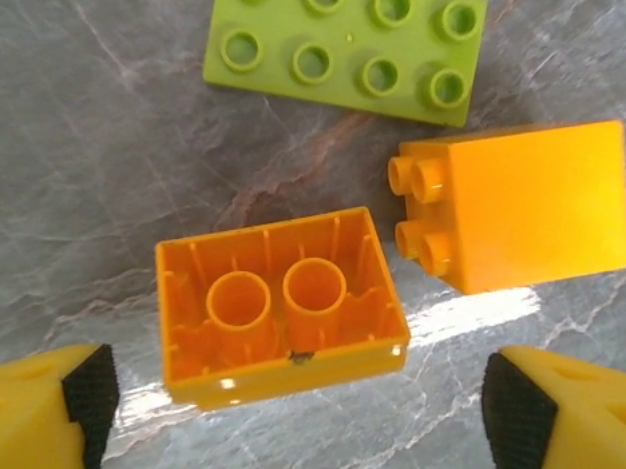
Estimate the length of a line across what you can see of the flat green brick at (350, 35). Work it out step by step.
Physical size ≈ 6.3 cm
Opposite edges: (213, 11), (478, 59)
Size in pixels = sqrt((478 - 213)^2 + (59 - 11)^2) = 269 px
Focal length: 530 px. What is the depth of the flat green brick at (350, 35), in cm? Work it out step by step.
Depth = focal length * physical size / size in pixels = 530 * 6.3 / 269 = 12.4 cm
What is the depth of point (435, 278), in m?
0.139
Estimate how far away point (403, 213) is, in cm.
13.7
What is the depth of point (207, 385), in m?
0.098
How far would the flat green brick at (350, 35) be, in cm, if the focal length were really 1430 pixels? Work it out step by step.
Depth = focal length * physical size / size in pixels = 1430 * 6.3 / 269 = 33.5 cm
